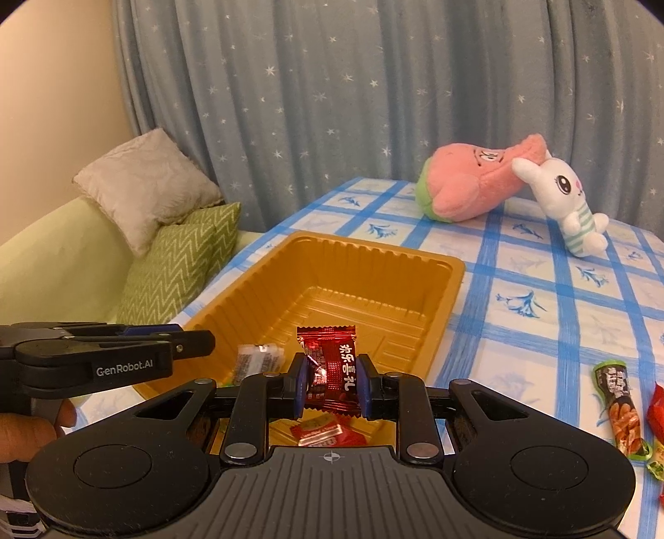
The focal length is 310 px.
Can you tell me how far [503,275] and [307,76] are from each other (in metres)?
0.703

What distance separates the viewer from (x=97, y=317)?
0.918 metres

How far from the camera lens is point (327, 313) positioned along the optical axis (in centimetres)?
36.4

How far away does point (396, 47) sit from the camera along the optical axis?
0.554 metres

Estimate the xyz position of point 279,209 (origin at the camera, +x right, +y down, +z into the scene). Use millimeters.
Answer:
(-177, -266, 1035)

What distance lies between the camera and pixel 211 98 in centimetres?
87.4

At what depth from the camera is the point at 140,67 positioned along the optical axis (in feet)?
2.865

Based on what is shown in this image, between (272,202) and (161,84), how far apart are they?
712 millimetres

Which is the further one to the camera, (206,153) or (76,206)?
(206,153)

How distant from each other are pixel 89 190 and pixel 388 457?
1.189 m

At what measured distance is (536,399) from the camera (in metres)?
0.225

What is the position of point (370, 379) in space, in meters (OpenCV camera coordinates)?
(0.013, 0.032, 0.103)

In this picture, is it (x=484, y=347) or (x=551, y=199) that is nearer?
(x=484, y=347)

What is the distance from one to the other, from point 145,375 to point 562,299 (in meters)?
0.429

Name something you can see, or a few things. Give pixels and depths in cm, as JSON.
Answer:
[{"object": "red candy wrapper", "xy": [332, 369], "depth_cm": 13.4}]

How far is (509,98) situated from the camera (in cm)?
47.0

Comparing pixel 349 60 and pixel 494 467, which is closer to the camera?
pixel 494 467

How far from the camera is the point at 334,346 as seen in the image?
138 mm
